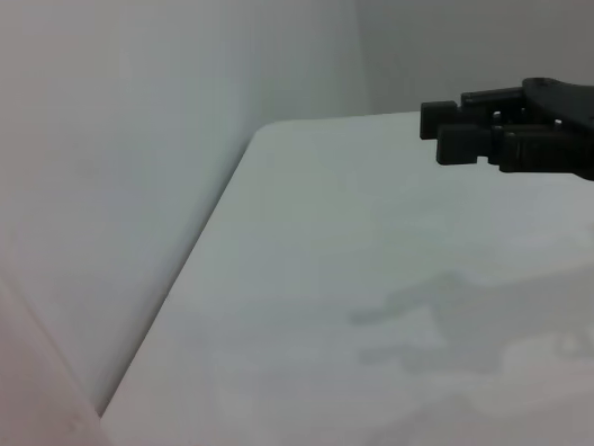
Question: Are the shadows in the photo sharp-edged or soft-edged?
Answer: Soft-edged

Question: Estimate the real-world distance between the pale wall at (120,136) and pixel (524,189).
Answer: Just about 30.1cm.

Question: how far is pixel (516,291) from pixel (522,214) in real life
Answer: Best guess: 8.1cm.

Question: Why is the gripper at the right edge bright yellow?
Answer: It isn't yellow; it's black.

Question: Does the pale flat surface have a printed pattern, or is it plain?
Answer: It is plain, with no printed pattern on it.

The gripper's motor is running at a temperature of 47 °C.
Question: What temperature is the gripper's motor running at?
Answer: 47 °C

